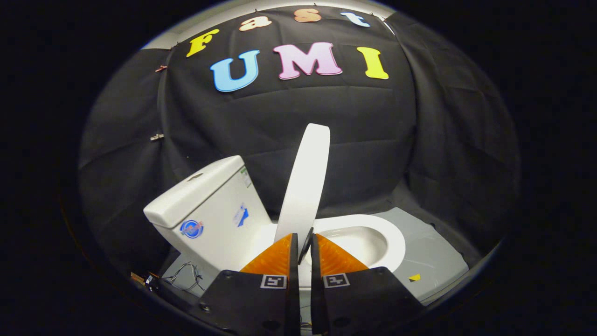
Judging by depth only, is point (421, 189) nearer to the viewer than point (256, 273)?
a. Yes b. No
b
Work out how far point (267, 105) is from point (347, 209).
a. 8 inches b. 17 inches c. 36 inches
c
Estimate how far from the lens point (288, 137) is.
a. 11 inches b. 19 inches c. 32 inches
c
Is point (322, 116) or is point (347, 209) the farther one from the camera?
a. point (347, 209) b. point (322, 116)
a
